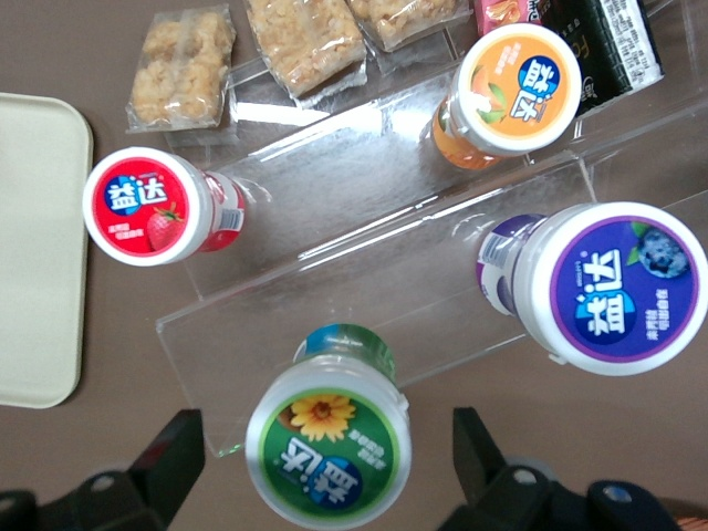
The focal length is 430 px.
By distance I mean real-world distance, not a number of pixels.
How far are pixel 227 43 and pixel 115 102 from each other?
11.4 cm

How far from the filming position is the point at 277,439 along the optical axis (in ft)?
0.446

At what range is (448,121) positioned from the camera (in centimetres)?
23.5

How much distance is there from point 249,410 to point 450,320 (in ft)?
0.379

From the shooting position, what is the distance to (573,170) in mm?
210

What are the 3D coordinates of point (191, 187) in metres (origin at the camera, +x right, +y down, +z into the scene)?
(-0.075, -0.036, 0.192)

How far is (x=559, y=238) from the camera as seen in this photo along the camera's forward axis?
130 millimetres

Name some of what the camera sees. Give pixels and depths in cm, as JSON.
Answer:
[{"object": "green gum", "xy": [329, 445], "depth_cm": 13.5}, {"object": "blue-lidded bottle", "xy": [614, 288], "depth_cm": 12.9}]

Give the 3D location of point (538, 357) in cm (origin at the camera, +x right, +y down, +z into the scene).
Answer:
(15.4, 7.9, 36.5)

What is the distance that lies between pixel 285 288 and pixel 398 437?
10.6 centimetres

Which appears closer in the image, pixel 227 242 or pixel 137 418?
pixel 227 242

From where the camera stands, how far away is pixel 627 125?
0.348 meters

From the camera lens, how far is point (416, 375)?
222 mm

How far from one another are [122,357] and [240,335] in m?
0.221

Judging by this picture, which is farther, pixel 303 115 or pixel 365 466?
pixel 303 115

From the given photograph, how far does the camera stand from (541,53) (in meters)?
0.183

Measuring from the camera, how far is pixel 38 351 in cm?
37.5

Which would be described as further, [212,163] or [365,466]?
[212,163]
